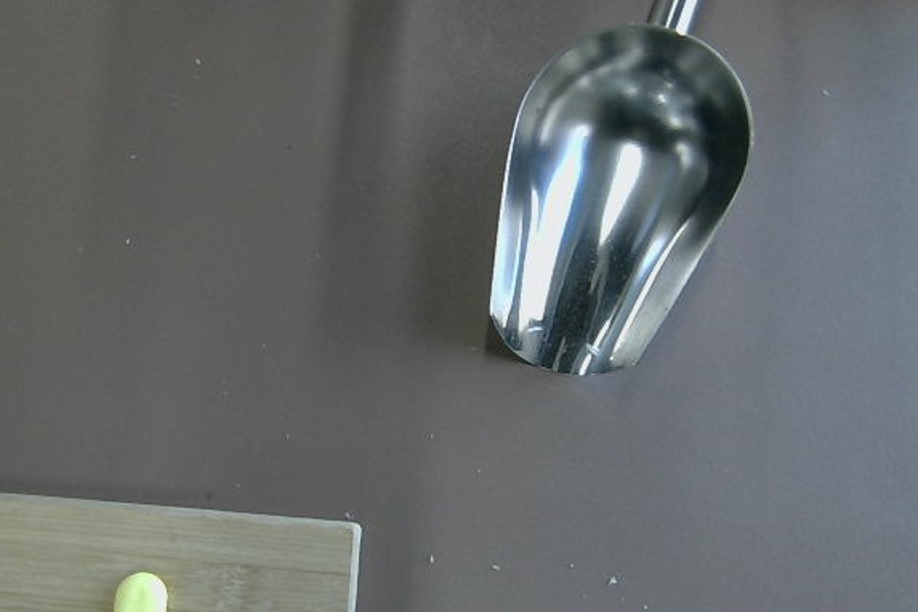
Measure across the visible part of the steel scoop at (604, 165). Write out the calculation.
Real size ≈ 9.7 cm
Endpoints: (510, 149), (737, 190)
Size in pixels = √((737 − 510)² + (190 − 149)²) = 231 px
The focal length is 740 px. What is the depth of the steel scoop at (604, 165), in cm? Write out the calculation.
Depth = focal length × real size / size in pixels = 740 × 9.7 / 231 = 31.1 cm
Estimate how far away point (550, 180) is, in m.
0.325
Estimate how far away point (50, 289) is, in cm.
36.1
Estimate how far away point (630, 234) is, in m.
0.323
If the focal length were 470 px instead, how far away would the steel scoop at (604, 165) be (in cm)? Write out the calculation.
Depth = focal length × real size / size in pixels = 470 × 9.7 / 231 = 19.7 cm
